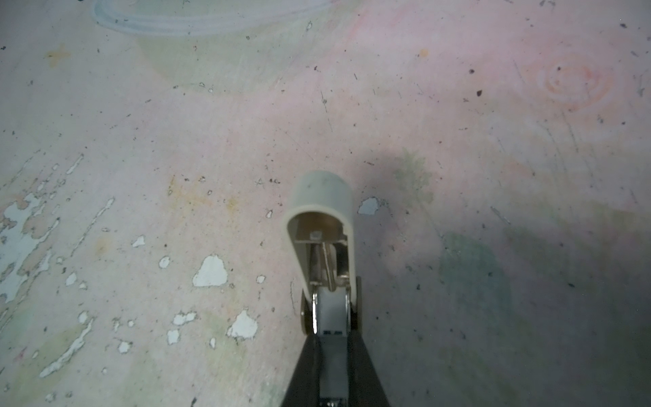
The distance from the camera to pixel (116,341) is 133 millimetres.
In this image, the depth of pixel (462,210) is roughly 128 millimetres.
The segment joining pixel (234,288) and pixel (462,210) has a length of 136 millimetres.
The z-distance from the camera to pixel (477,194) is 129 millimetres.
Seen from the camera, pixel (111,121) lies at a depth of 170 millimetres.
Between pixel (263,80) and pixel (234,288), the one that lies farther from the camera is pixel (263,80).
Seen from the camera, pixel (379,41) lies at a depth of 160 millimetres.
